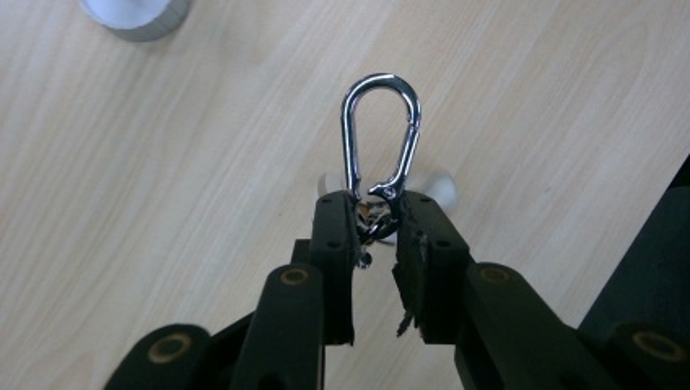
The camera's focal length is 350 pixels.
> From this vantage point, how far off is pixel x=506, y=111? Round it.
Its depth is about 20 cm.
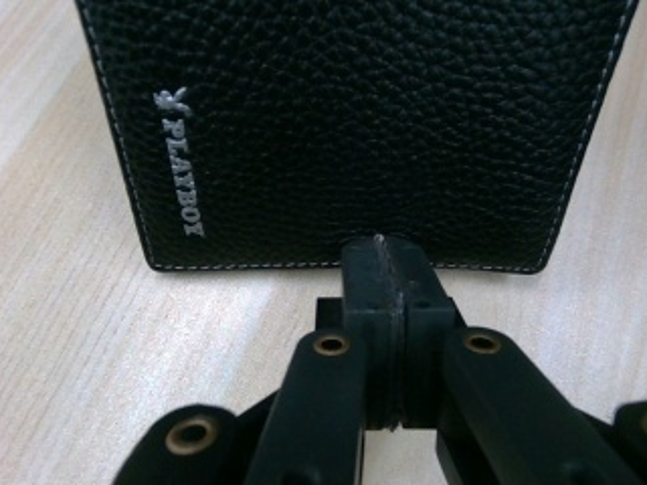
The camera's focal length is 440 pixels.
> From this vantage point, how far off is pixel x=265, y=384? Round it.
Its depth is about 11 cm.
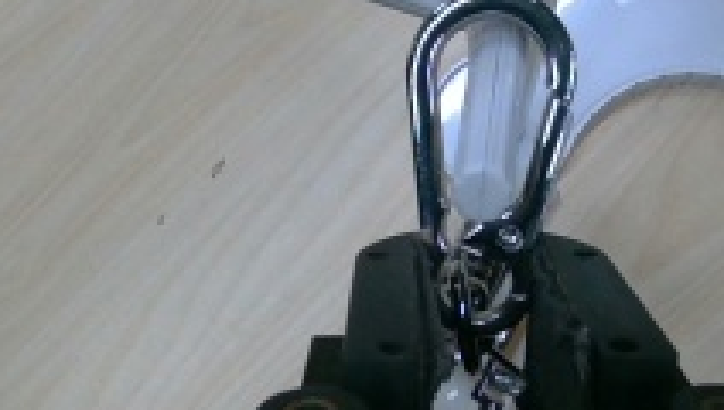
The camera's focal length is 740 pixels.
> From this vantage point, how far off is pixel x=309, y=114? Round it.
Its depth is about 32 cm.
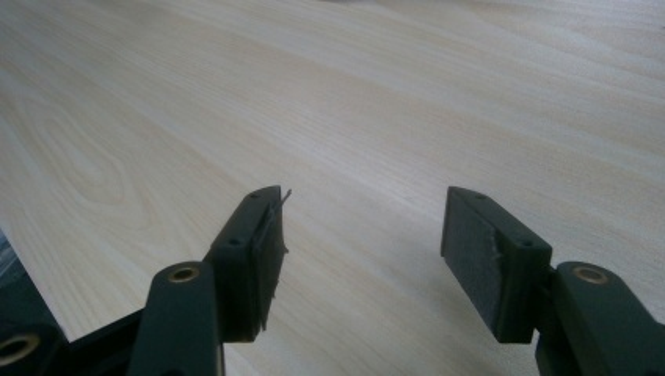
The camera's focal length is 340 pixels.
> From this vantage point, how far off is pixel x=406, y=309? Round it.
Its depth is about 13 cm.
